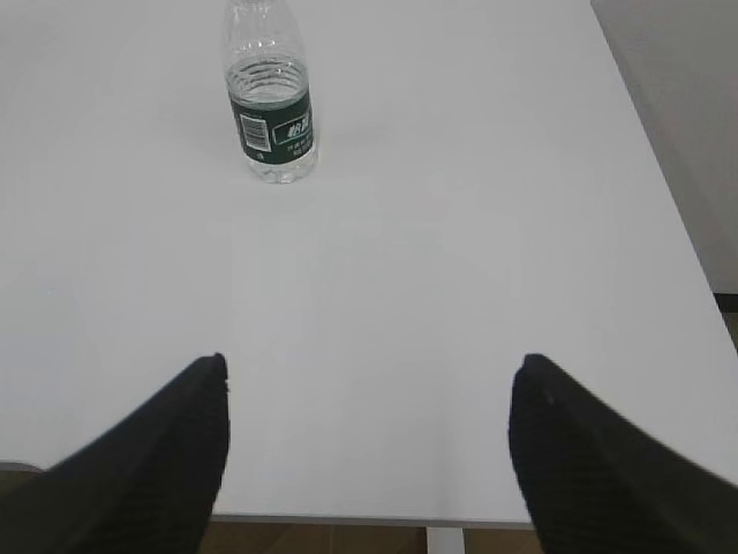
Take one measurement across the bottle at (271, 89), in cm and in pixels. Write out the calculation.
Real size ≈ 5.7 cm
Edge pixels: (228, 95), (308, 85)
Size in pixels = √((308 - 228)² + (95 - 85)²) = 81 px
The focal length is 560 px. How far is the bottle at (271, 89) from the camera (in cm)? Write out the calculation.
Depth = focal length × real size / size in pixels = 560 × 5.7 / 81 = 39.4 cm
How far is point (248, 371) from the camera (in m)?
0.35
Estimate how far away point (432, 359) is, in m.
0.36
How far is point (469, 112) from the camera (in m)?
0.52
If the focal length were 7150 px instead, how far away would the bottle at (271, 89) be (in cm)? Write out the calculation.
Depth = focal length × real size / size in pixels = 7150 × 5.7 / 81 = 503.1 cm
